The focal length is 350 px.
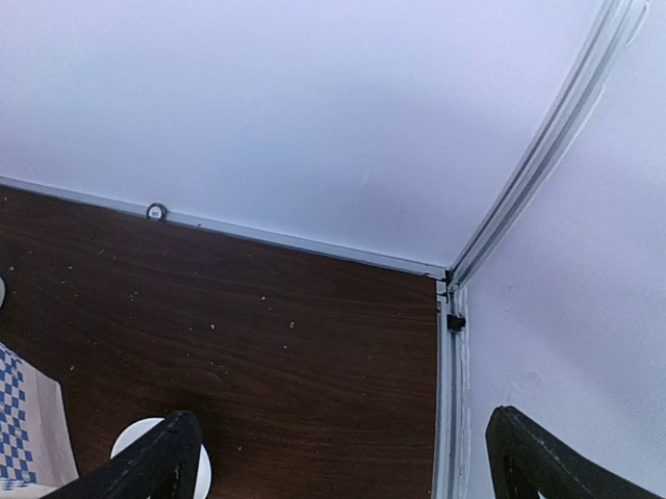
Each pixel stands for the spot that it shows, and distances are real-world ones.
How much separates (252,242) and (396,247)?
24.1cm

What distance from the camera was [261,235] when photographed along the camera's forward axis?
585mm

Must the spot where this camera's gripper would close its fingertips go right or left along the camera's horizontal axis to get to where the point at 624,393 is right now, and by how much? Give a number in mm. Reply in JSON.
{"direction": "right", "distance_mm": 240}

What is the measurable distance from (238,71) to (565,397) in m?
0.52

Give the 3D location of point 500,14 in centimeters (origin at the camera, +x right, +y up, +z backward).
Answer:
(16.9, 24.3, -28.6)

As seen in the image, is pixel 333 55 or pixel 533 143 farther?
pixel 533 143

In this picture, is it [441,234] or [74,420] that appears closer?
[74,420]

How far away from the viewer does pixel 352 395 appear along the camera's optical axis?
0.44 meters

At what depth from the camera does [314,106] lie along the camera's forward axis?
41.1 cm

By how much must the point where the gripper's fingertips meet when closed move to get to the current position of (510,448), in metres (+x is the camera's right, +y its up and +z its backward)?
(0.046, -0.002, 0.013)

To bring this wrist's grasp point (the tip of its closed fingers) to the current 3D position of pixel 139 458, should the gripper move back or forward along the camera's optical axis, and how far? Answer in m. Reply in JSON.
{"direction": "back", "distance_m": 0.028}

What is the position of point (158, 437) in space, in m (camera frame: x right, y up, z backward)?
(-0.047, -0.049, -0.075)

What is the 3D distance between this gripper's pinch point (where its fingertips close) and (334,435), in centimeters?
36.1

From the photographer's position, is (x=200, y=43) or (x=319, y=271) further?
(x=319, y=271)

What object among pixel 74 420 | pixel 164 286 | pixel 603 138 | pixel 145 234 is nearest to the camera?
pixel 603 138

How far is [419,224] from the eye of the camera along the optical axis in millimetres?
543

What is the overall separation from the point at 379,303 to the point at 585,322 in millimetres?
309

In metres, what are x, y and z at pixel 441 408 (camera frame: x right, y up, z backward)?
(0.146, -0.228, -0.450)

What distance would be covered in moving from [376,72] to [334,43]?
2.28 inches

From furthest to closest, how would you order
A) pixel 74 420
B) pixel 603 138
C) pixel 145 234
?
pixel 145 234
pixel 74 420
pixel 603 138

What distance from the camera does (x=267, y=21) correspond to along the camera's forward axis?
1.080 feet

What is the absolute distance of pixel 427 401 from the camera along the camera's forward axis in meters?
0.45

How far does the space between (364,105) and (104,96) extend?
0.38m

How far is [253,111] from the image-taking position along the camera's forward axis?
42.5 cm

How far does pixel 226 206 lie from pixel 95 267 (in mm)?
248

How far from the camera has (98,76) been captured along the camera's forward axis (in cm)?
38.7

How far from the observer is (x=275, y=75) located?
15.06 inches
